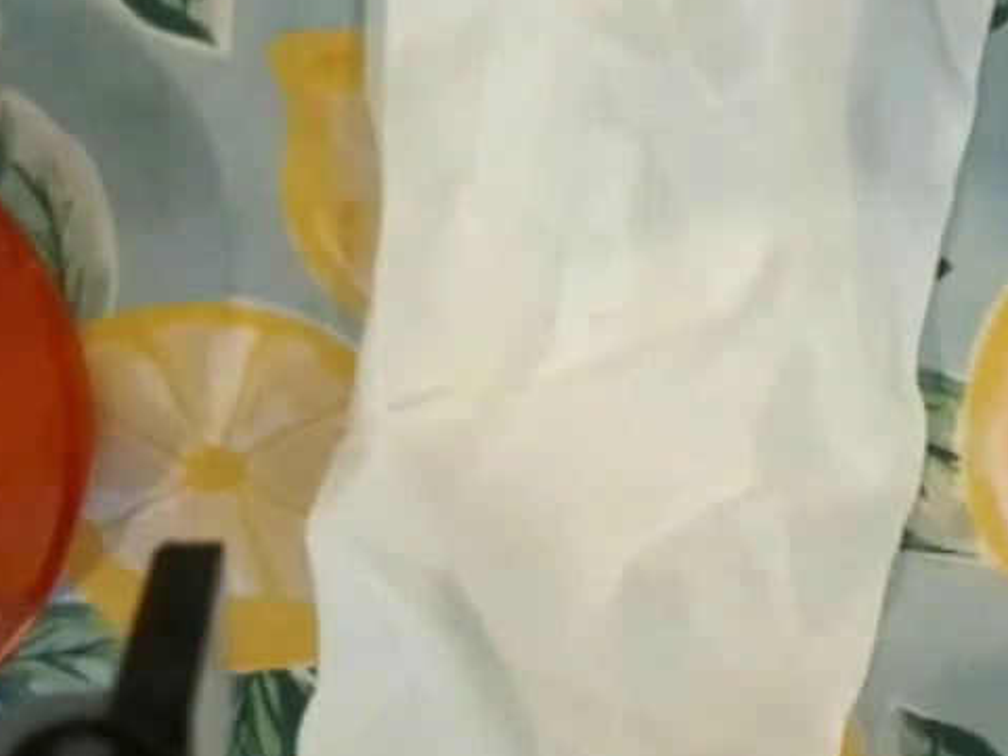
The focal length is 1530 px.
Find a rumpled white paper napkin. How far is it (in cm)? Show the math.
Location: (648, 334)
Endpoints: (360, 374), (923, 431)
Apparent span = √((923 - 360)² + (431 - 374)²) = 566 px
Actual span ≈ 9.7 cm
Depth = focal length · actual span / apparent span = 1530 · 9.7 / 566 = 26.2 cm
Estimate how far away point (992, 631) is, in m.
0.282
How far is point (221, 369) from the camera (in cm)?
29.0
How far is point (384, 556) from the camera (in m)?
0.280
